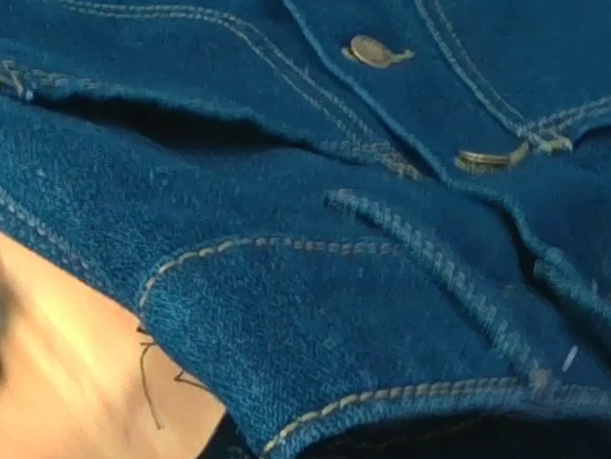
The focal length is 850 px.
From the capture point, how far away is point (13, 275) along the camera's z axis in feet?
2.345

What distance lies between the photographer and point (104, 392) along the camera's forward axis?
2.022ft

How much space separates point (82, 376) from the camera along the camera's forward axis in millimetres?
631

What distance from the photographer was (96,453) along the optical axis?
1.947 feet

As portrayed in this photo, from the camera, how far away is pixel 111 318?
64.8cm

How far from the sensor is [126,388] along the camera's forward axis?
2.000ft

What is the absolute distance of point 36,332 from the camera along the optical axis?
0.672m
